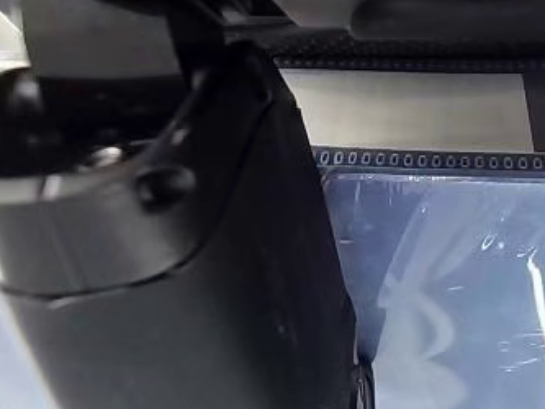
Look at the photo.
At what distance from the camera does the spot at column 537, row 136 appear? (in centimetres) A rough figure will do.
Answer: approximately 8 centimeters
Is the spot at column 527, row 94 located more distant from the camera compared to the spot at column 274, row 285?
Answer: yes
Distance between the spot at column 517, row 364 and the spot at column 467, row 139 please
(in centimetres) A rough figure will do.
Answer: approximately 6 centimeters
